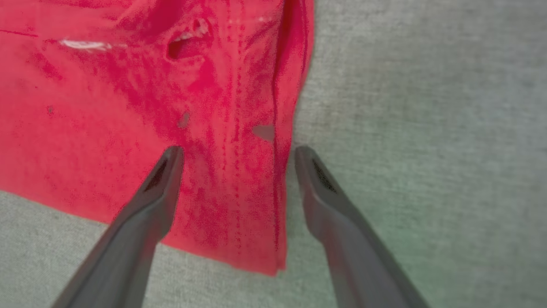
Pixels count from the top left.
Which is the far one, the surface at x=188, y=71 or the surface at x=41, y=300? The surface at x=41, y=300
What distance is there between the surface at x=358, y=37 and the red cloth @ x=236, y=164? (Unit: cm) Around 6.2 cm
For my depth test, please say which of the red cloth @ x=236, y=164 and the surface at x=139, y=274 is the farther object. The red cloth @ x=236, y=164
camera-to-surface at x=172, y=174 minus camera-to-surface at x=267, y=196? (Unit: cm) Around -2.0 cm
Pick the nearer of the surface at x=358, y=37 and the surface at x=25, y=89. The surface at x=358, y=37
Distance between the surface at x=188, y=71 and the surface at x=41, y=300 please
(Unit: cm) Around 16.1 cm
